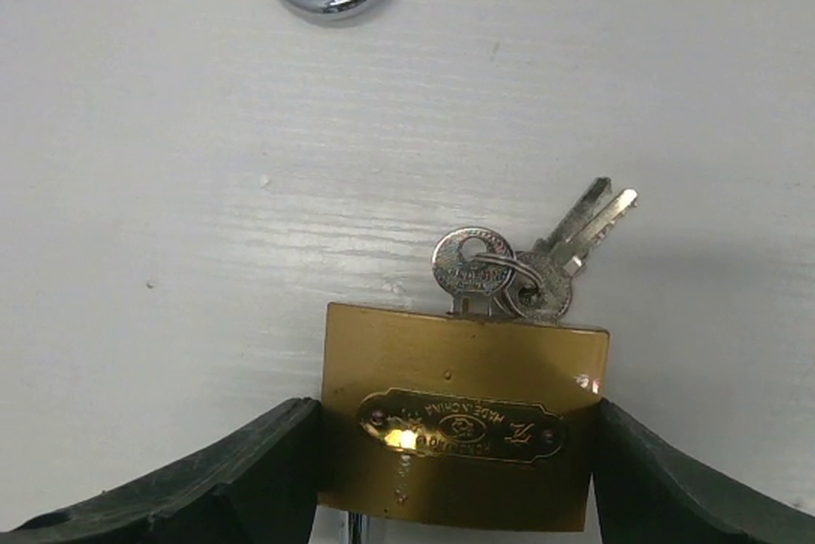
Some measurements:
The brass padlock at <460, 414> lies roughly 1.3 cm from the fingertips.
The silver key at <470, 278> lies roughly 3.4 cm from the fingertips.
